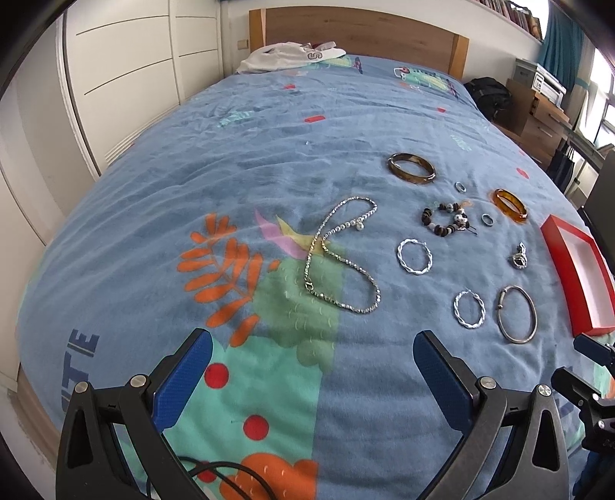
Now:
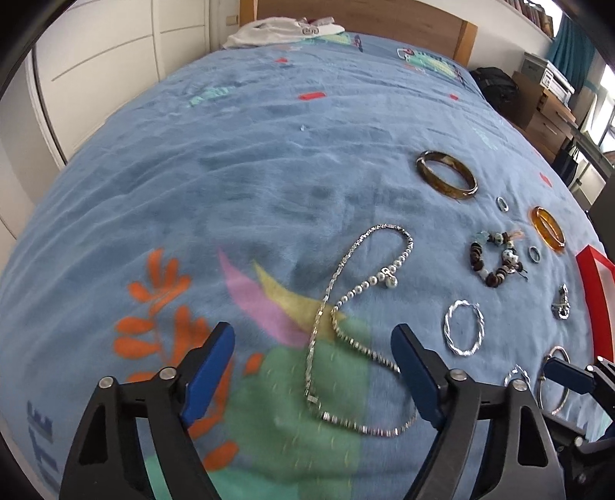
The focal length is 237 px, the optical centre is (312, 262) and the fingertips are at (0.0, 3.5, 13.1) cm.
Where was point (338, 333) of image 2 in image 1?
[325, 250]
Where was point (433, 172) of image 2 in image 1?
[399, 167]
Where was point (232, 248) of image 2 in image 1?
[263, 209]
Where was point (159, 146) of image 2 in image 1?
[204, 154]
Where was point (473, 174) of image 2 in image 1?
[434, 167]
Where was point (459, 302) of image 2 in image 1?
[408, 240]
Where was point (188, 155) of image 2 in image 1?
[228, 160]
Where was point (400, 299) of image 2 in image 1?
[366, 236]
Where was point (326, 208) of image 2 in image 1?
[320, 188]
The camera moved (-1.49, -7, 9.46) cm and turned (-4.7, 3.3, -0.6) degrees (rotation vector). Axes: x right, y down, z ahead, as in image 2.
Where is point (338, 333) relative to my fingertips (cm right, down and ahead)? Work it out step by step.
Match in image 1: (325, 250)
Lens distortion: small
Without the rotation = (325, 250) rotated by (4.7, -3.3, 0.6) degrees = (312, 230)
Shift in y = 230 − 333 = -103 px
Pixels from centre = 230 − 262 = -32 px
Depth = (focal length × move down − pixels from centre × move ahead) / shift = (237 × (-7) − (-32) × 9.46) / (-103) = (-1659 − (-302.72)) / (-103) = -1356.28 / (-103) = 13.2 cm
Right of the camera ≈ 1.5 cm
Down from the camera ≈ 4.1 cm
From the fingertips = (right, down, depth) − fingertips = (1.5, 4.1, 13.2) − (0.0, 3.5, 13.1) = (1.5, 0.6, 0.1) cm
Is that point where the fingertips would close? yes
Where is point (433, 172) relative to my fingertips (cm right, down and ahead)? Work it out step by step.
Match in image 1: (399, 167)
Lens distortion: too large to triangulate
Estimated depth ≈ 21.8 cm
Right of the camera ≈ 13.1 cm
Down from the camera ≈ -9.7 cm
From the fingertips = (right, down, depth) − fingertips = (13.1, -9.7, 21.8) − (0.0, 3.5, 13.1) = (13.1, -13.2, 8.7) cm
Is that point where the fingertips would close? no
